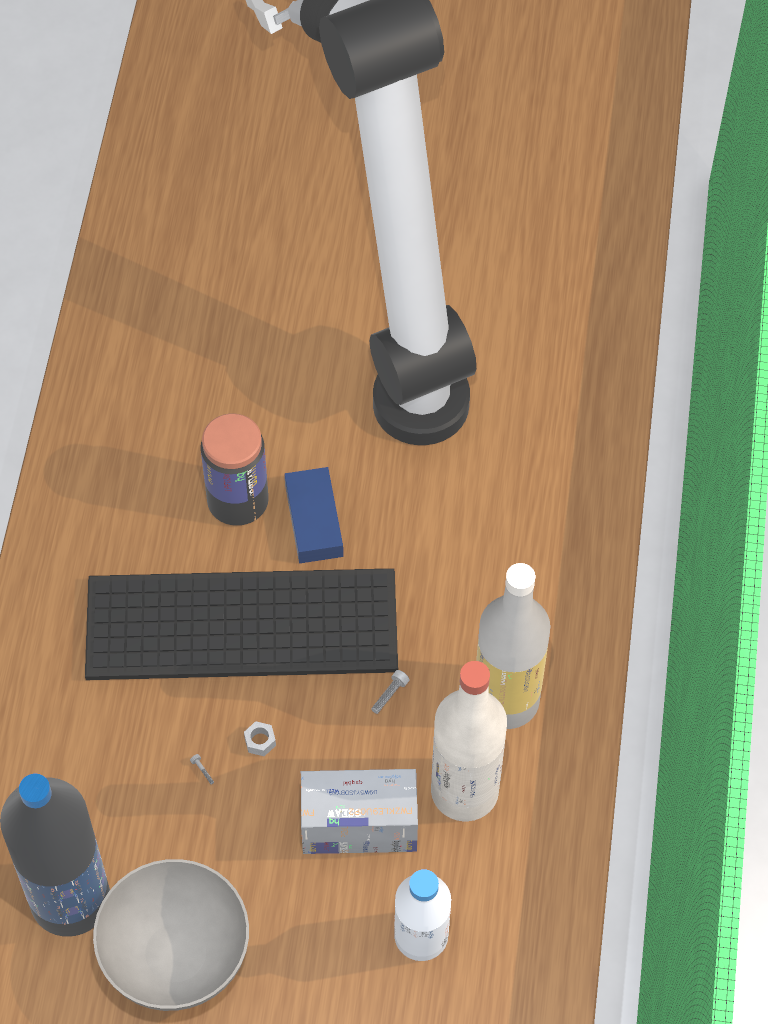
Can you tell how far the block at column 313, row 515 is from the camera? Answer in a sentence.
The distance from the camera to the block at column 313, row 515 comes out to 2.76m.
Quick sanity check: the keyboard at column 241, row 624 more than 2m out from the camera? True or false?
true
What is the depth value of the nut at column 260, row 730? Answer in a sentence.
From the viewpoint of this photo, the nut at column 260, row 730 is 2.65m away.
how far point column 203, row 885 from the nut at column 260, row 730
Answer in a sentence.
The real-world distance between point column 203, row 885 and the nut at column 260, row 730 is approximately 0.20m.
what is distance between the keyboard at column 241, row 624 and point column 87, row 867
Answer in a sentence.
The actual distance between the keyboard at column 241, row 624 and point column 87, row 867 is close to 0.40m.
Calculate the distance from the bottle at column 515, row 646 to the block at column 313, row 515. Answer in a sentence.
The distance of the bottle at column 515, row 646 from the block at column 313, row 515 is about 0.38m.
Report the depth value at the bottle at column 515, row 646. Answer in a sentence.
The bottle at column 515, row 646 lies at roughly 2.49m from the camera.
